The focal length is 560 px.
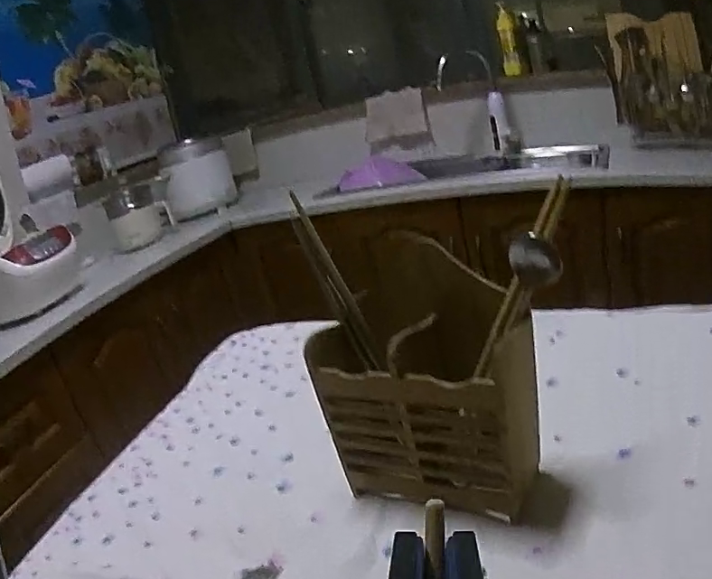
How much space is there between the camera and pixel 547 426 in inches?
17.77

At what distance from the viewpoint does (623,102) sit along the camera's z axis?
1.422 meters

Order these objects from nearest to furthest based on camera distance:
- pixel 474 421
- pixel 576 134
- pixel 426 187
pixel 474 421, pixel 426 187, pixel 576 134

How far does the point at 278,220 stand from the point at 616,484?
136.6 centimetres

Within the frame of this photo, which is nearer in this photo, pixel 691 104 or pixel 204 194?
pixel 691 104

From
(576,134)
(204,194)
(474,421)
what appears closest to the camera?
(474,421)

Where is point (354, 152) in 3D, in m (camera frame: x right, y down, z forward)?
(-0.014, -0.516, 2.048)

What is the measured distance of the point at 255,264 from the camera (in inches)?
67.27

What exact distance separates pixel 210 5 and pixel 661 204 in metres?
2.059

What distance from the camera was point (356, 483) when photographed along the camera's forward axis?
1.395 feet

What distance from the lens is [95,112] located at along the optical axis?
6.669 feet

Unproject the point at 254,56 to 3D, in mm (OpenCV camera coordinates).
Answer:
(-457, -1026, 2256)

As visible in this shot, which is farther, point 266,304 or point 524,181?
point 266,304

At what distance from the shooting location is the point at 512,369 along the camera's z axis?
0.334 metres

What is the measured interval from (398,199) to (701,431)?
111.8cm

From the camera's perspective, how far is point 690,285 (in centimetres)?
118.7

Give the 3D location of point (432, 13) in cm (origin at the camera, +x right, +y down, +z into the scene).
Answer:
(24.7, -105.2, 189.8)

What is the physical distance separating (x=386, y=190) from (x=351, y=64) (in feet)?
2.929

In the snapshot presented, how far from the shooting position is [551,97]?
1.666 m

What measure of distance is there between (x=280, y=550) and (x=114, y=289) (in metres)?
1.067

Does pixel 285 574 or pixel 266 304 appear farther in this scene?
pixel 266 304

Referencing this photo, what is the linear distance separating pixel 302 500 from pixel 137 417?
103.4cm

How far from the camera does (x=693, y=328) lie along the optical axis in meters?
0.523
